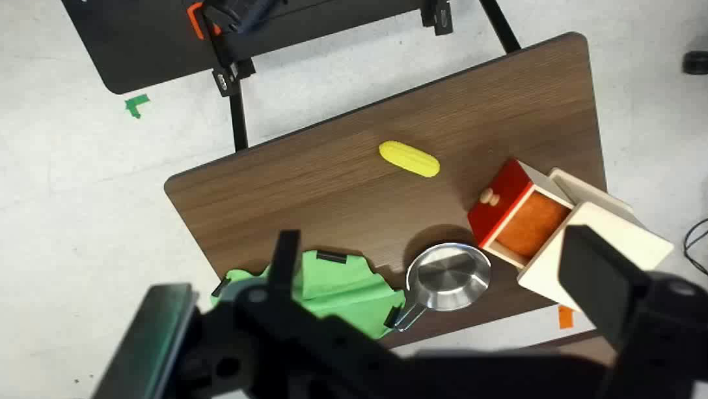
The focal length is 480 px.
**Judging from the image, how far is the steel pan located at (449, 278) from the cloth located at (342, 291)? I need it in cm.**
17.9 centimetres

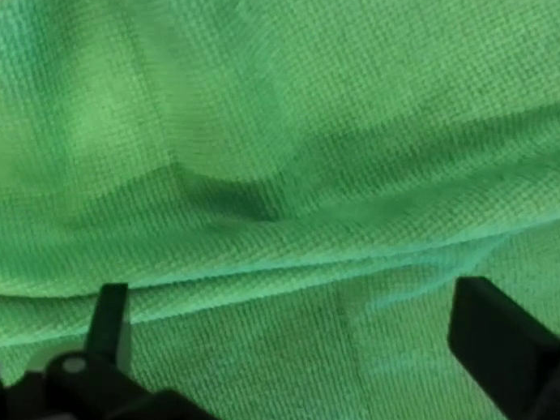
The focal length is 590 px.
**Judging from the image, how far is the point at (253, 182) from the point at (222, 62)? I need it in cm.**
3.6 centimetres

